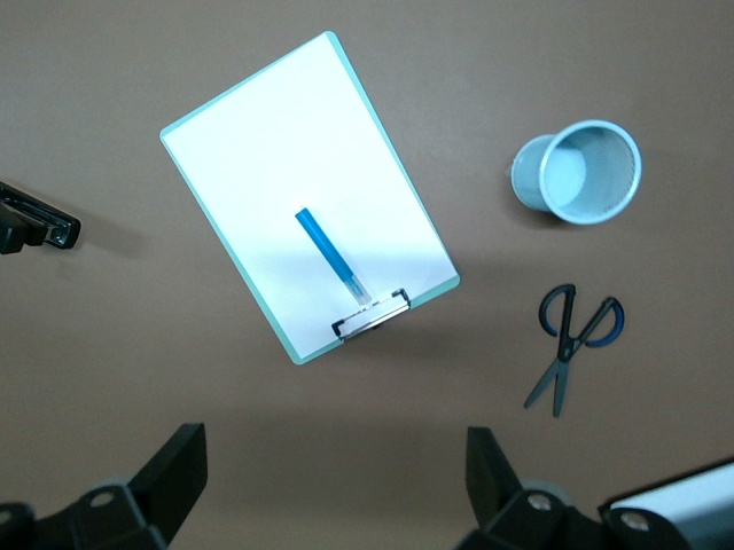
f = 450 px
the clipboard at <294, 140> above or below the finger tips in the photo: above
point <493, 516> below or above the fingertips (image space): below
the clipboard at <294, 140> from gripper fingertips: 39.1 centimetres
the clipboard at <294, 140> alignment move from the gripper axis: left: 6.9 centimetres, then up: 17.1 centimetres
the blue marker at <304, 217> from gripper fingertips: 35.4 centimetres
